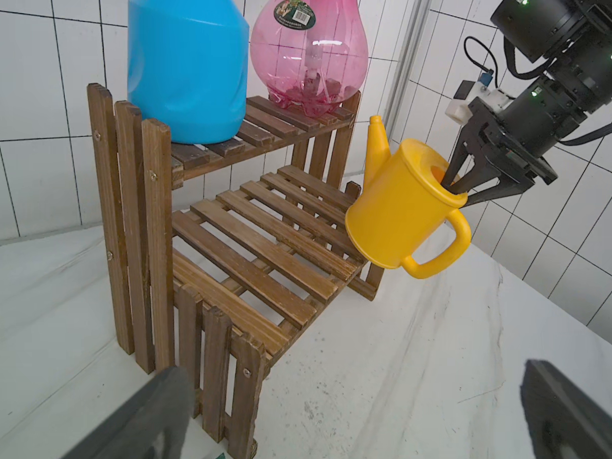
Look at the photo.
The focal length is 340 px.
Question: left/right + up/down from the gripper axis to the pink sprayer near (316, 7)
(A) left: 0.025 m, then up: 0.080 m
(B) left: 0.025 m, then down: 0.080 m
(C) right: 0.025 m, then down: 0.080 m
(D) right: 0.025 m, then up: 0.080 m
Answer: (A) left: 0.025 m, then up: 0.080 m

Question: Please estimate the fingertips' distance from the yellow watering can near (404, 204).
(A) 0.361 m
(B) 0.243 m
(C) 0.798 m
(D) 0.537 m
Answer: (B) 0.243 m

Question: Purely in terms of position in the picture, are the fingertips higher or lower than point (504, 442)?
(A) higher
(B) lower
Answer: (A) higher

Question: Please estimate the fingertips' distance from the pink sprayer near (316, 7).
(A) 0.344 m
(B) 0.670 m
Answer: (A) 0.344 m

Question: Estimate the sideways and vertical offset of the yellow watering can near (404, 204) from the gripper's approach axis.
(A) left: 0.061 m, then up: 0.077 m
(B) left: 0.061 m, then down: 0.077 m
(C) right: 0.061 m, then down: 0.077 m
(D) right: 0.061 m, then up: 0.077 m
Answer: (C) right: 0.061 m, then down: 0.077 m

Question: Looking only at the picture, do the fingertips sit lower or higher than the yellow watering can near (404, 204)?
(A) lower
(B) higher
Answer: (A) lower

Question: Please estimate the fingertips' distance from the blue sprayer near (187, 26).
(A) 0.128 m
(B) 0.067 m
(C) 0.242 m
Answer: (C) 0.242 m

